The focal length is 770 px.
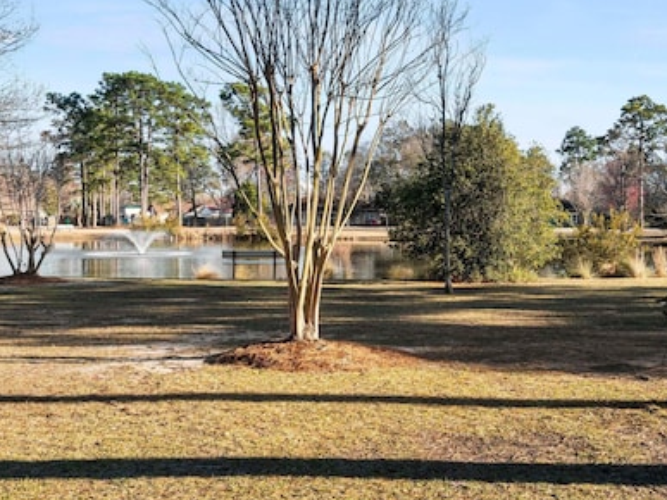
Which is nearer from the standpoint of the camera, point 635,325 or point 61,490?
point 61,490

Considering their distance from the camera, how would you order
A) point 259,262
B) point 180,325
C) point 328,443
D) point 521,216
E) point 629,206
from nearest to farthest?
point 328,443
point 180,325
point 521,216
point 259,262
point 629,206

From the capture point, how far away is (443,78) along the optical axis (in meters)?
16.3

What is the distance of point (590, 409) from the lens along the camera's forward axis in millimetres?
5851

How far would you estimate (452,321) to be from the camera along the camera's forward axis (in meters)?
11.5

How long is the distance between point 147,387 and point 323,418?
1.82 m

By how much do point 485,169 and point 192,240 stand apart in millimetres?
30897

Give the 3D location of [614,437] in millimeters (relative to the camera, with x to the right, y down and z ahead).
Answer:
(1814, 1209, 5115)

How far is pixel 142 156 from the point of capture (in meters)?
55.3

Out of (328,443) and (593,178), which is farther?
(593,178)

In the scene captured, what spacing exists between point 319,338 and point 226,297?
699cm

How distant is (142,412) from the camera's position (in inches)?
221

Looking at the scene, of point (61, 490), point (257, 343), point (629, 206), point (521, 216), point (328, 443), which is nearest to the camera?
point (61, 490)

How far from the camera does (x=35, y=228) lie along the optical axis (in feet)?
68.1

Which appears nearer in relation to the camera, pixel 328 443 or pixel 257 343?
pixel 328 443

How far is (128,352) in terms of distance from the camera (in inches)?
331

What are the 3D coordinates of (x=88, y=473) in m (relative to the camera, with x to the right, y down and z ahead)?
(-1.36, 1.24, 4.21)

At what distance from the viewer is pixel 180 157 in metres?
56.6

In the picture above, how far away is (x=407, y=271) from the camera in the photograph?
23.7 metres

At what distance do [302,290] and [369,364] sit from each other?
3.49 ft

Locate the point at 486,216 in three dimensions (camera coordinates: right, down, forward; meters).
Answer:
(4.01, -0.89, 20.34)

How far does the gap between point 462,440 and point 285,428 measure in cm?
117

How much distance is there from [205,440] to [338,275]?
65.9 ft
